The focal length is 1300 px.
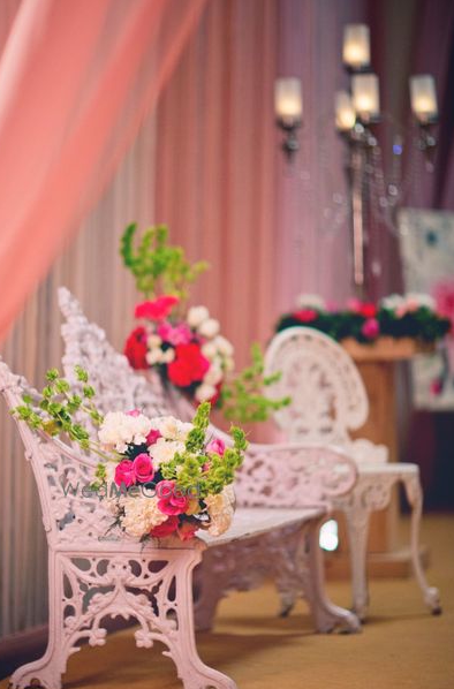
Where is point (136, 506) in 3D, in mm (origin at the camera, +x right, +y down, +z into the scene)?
(-224, 401, 3226)

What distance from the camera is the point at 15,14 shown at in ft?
13.1

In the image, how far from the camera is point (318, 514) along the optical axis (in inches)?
171

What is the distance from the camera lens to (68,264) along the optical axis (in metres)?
4.54

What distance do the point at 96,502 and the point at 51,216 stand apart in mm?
966

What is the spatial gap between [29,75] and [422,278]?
19.4ft

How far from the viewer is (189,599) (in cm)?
334

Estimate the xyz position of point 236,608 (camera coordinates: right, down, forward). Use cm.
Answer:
(4, 101, 494)

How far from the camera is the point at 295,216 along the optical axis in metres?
7.22

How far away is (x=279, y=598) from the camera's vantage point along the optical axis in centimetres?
515

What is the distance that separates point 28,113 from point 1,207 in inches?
8.4

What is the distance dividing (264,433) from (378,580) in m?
1.03

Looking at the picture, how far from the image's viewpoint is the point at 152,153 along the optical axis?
17.5ft

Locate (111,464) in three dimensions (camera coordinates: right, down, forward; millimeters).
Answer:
(-295, 307, 3318)

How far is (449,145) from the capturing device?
902 cm

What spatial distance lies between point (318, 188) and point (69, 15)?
16.0 feet

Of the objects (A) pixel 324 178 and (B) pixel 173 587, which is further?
(A) pixel 324 178

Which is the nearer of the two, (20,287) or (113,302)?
(20,287)

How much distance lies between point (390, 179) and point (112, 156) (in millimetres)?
5534

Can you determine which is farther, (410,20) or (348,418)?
(410,20)

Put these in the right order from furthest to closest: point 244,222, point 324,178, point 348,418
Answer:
point 324,178, point 244,222, point 348,418

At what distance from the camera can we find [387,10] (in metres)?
9.09

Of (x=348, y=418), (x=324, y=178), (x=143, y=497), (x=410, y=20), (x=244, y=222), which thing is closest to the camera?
(x=143, y=497)
